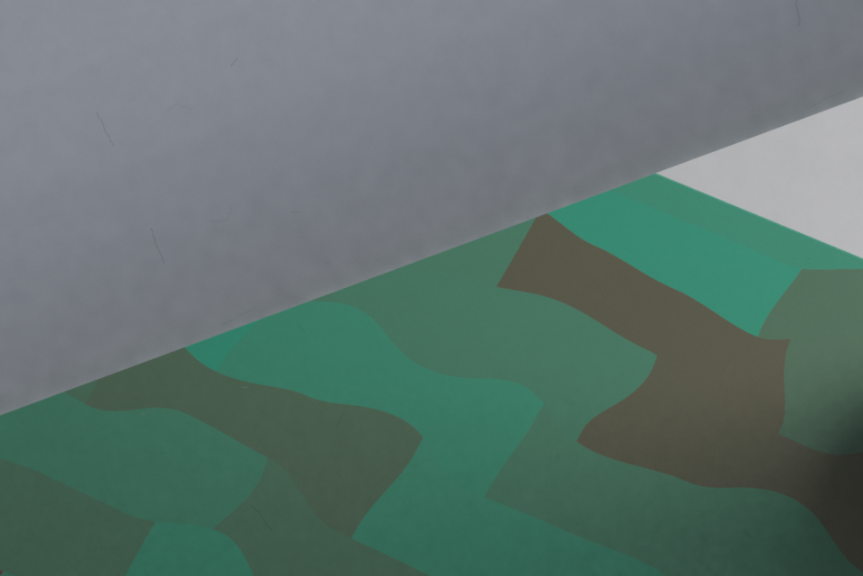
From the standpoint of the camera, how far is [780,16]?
0.211m

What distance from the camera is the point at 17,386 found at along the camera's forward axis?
0.231m

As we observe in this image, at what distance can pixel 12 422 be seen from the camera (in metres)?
0.615

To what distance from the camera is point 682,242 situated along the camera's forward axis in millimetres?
647

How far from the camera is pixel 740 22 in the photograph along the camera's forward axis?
0.211 meters

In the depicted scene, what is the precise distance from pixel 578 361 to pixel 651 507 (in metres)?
0.064

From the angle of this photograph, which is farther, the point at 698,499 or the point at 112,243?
the point at 698,499

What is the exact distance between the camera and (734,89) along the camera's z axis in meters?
0.219

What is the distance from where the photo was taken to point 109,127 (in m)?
0.211

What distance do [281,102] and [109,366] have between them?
0.176 ft

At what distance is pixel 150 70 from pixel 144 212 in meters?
0.019

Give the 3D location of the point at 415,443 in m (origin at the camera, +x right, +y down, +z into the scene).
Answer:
(-0.006, 0.058, 0.609)

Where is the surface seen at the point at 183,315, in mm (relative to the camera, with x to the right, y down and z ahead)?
(-35, 4, 227)

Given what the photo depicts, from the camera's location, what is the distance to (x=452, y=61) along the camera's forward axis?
209mm

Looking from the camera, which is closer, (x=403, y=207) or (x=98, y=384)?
(x=403, y=207)

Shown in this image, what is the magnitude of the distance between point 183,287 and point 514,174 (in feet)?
0.158

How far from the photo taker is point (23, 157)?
0.695ft

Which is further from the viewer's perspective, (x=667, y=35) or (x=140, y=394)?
(x=140, y=394)

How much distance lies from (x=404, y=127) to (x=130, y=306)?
0.046 m

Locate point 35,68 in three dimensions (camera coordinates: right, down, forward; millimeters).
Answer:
(-52, -29, 213)
